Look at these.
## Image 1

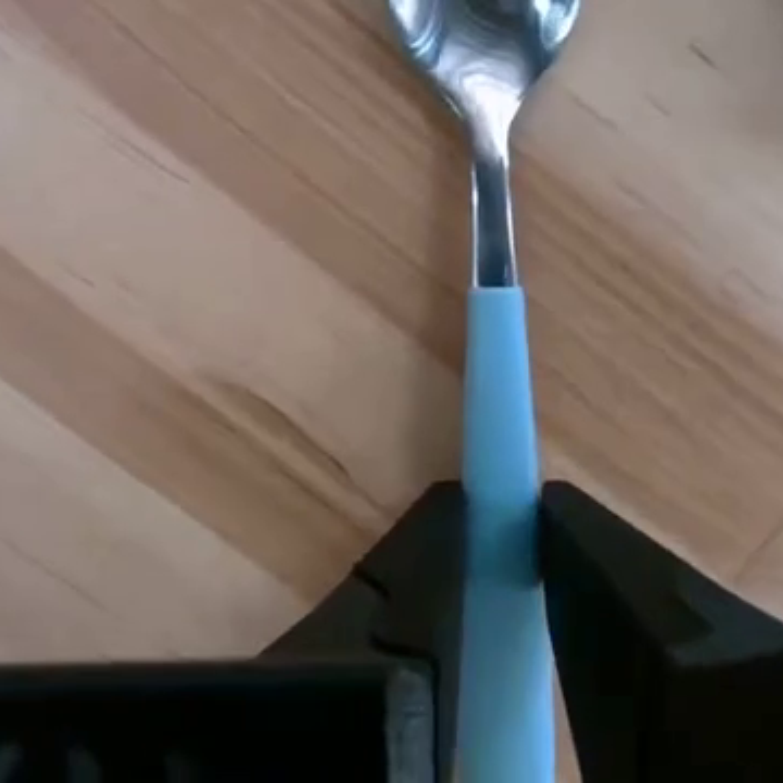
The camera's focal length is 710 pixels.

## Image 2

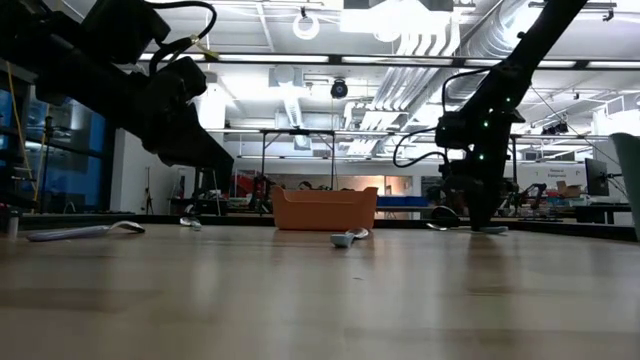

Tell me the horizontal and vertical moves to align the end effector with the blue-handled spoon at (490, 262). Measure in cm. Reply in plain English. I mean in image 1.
The lateral and vertical move bringing the gripper in line with the blue-handled spoon at (490, 262) is 0.2 centimetres to the left and 3.6 centimetres up.
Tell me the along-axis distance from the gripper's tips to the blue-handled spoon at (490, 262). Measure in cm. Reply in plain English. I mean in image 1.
Moving straight along its axis, the tool tip reaches the level of the blue-handled spoon at (490, 262) after 1.4 centimetres.
